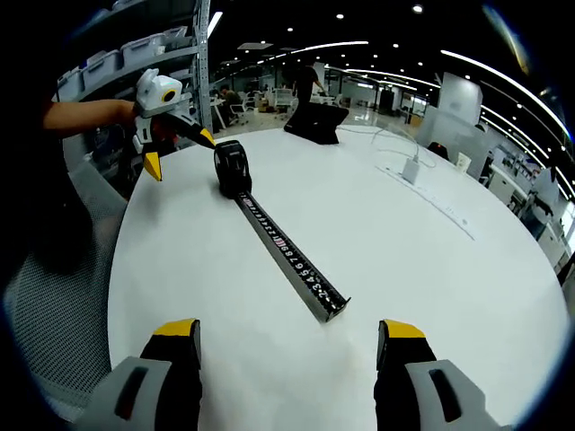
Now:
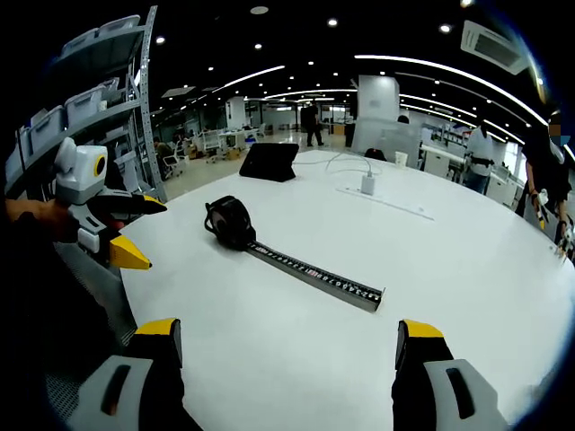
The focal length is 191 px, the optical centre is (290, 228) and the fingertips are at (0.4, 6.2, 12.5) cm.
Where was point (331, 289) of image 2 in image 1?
[289, 270]
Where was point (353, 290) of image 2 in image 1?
[312, 282]
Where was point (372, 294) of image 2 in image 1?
[332, 299]
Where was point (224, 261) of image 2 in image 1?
[210, 204]
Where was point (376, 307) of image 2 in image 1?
[329, 318]
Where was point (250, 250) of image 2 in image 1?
[238, 199]
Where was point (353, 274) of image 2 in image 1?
[325, 262]
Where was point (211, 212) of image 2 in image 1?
[215, 153]
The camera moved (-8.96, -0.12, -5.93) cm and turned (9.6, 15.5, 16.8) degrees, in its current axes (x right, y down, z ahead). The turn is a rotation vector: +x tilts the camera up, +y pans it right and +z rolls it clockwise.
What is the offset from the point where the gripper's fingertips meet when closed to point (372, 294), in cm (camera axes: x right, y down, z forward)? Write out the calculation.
Match in image 1: (332, 299)
Lens distortion: too large to triangulate
Depth ≈ 21.6 cm
Right of the camera ≈ 10.5 cm
Down from the camera ≈ 8.4 cm
From the fingertips = (right, down, depth) − fingertips = (10.5, 8.4, 21.6) − (0.4, 6.2, 12.5) = (10.1, 2.2, 9.1) cm
Would the fingertips close on that exact spot? no
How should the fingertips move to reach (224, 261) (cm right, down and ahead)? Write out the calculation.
Match in image 1: (210, 204)
Lens distortion: small
With the camera's turn undone = (210, 204) rotated by (-9.6, -15.5, -16.8) degrees = (140, 271)
Disparity in x = 140 − 224 = -84 px
Pixels from centre = 140 − 290 = -150 px
Depth = (focal length × move right − pixels from centre × move ahead) / disparity = (191 × (-8.96) − (-150) × (-5.93)) / (-84) = (-1711.36 − 889.5) / (-84) = -2600.86 / (-84) = 31.0 cm
Right of the camera ≈ -11.3 cm
Down from the camera ≈ 5.7 cm
From the fingertips = (right, down, depth) − fingertips = (-11.3, 5.7, 31.0) − (0.4, 6.2, 12.5) = (-11.7, -0.5, 18.5) cm
Would the fingertips close on that exact spot? no
